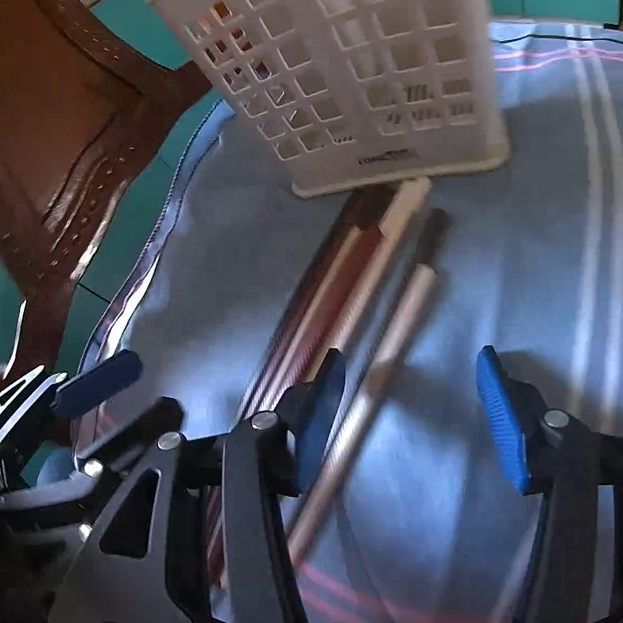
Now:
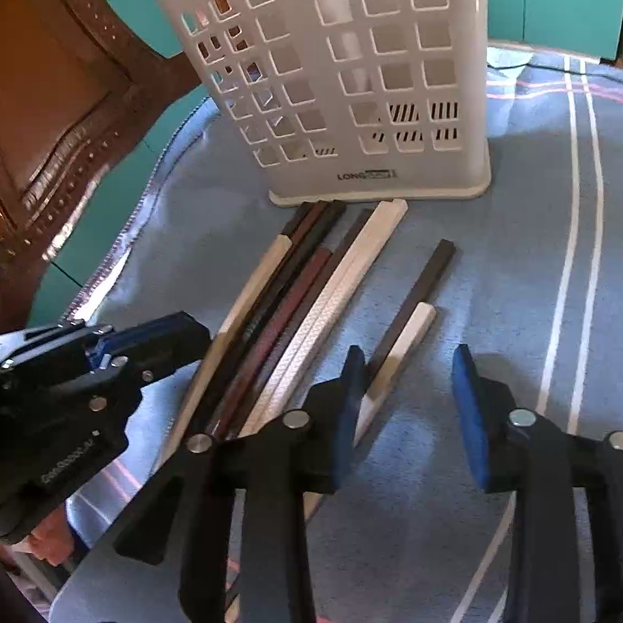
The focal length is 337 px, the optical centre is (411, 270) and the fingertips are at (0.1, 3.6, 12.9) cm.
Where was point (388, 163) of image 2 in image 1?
[407, 142]
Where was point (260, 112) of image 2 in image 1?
[275, 107]
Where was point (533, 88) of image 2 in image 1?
[540, 57]
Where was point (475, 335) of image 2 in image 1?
[506, 313]
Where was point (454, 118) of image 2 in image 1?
[466, 92]
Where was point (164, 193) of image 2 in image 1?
[186, 199]
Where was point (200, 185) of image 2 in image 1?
[221, 186]
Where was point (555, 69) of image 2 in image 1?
[559, 37]
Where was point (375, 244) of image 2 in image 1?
[401, 226]
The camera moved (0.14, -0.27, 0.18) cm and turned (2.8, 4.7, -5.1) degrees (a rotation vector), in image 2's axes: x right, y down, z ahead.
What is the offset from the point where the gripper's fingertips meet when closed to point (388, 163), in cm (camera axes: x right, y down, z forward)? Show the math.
Same point in image 1: (407, 142)
Lens distortion: small
Without the rotation = (407, 142) rotated by (-2.8, -4.7, 5.1) degrees = (390, 159)
Disparity in y = 159 - 163 = -4 px, too small to triangulate
Estimated depth ≈ 16.3 cm
Right of the camera ≈ -1.1 cm
Down from the camera ≈ -5.4 cm
Offset = (right, down, depth) - fingertips = (-1.1, -5.4, 16.3) - (0.1, 3.6, 12.9) = (-1.2, -9.0, 3.4) cm
Between the fingers? no
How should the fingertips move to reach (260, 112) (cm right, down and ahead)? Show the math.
Same point in image 1: (275, 107)
Lens distortion: too large to triangulate
Estimated depth ≈ 13.8 cm
Right of the camera ≈ -7.3 cm
Down from the camera ≈ -7.7 cm
Offset = (right, down, depth) - fingertips = (-7.3, -7.7, 13.8) - (0.1, 3.6, 12.9) = (-7.4, -11.3, 0.9) cm
Between the fingers? no
